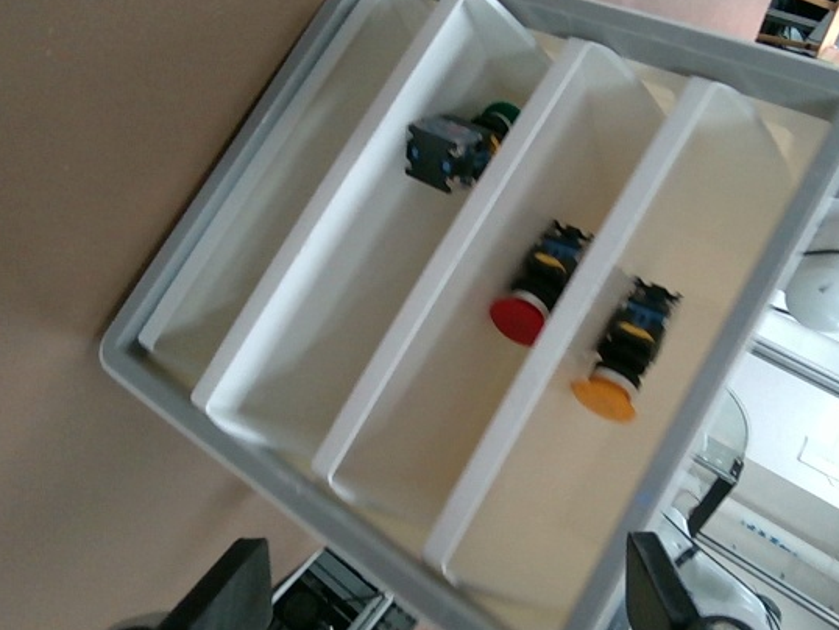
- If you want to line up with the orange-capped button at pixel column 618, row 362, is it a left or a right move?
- right
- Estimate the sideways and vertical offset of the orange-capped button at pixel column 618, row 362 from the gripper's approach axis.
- right by 84 millimeters, then up by 22 millimeters
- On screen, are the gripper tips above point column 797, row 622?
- yes
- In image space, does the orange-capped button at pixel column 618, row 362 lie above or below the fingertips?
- above
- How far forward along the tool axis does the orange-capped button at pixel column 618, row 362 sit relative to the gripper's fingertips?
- 188 millimeters
